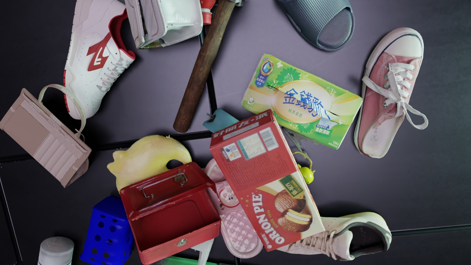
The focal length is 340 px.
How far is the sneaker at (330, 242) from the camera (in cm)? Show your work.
Edge pixels: (277, 249), (392, 235)
Real size across the line of sight ≈ 22.1 cm
Apparent size = √((392 - 277)² + (249 - 235)²) = 116 px
Depth = focal length × real size / apparent size = 340 × 22.1 / 116 = 64.8 cm
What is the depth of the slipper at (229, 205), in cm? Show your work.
Edge pixels: (205, 166), (256, 255)
Real size across the line of sight ≈ 20.5 cm
Apparent size = √((256 - 205)² + (255 - 166)²) = 103 px
Depth = focal length × real size / apparent size = 340 × 20.5 / 103 = 67.7 cm
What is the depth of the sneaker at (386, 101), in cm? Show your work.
Edge pixels: (387, 33), (387, 152)
Real size across the line of sight ≈ 20.9 cm
Apparent size = 152 - 33 = 119 px
Depth = focal length × real size / apparent size = 340 × 20.9 / 119 = 59.7 cm
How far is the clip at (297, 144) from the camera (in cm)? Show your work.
Edge pixels: (282, 126), (318, 143)
Real size across the line of sight ≈ 7.8 cm
Apparent size = √((318 - 282)² + (143 - 126)²) = 40 px
Depth = focal length × real size / apparent size = 340 × 7.8 / 40 = 66.3 cm
